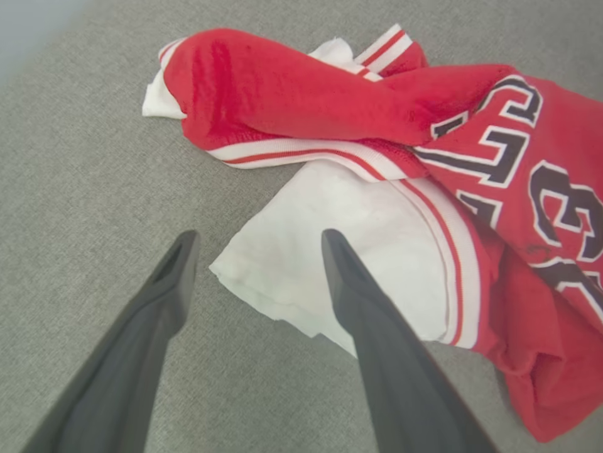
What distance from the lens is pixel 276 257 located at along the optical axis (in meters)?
0.179

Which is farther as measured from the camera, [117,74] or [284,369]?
[117,74]

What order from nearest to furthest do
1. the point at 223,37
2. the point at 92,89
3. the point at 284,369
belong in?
1. the point at 223,37
2. the point at 284,369
3. the point at 92,89

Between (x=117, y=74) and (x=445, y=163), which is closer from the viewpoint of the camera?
(x=445, y=163)

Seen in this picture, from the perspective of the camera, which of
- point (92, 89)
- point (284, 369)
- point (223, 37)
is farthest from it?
point (92, 89)

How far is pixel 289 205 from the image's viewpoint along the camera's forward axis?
184mm

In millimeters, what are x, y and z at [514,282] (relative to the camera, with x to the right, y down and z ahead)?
(110, 29, 167)

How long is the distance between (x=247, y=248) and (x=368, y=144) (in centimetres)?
9.1

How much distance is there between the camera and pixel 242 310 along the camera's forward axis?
17.5 cm

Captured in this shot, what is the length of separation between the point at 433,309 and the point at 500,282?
41 mm

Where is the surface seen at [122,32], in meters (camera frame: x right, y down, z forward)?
(-0.137, -0.149, 0.215)

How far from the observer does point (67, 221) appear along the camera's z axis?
18.0cm

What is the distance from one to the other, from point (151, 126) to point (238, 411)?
18.3 centimetres

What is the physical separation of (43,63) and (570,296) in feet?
1.237

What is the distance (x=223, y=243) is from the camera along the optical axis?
0.182 meters

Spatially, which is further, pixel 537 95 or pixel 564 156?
pixel 564 156

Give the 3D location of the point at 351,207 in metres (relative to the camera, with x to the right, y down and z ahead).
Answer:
(0.029, -0.011, 0.182)

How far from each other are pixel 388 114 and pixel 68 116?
0.213m

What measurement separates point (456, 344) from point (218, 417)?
0.133 m

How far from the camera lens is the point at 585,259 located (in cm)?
17.9

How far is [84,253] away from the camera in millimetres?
177

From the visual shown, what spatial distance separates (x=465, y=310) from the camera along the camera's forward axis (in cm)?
16.4

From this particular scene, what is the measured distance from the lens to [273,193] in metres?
0.189
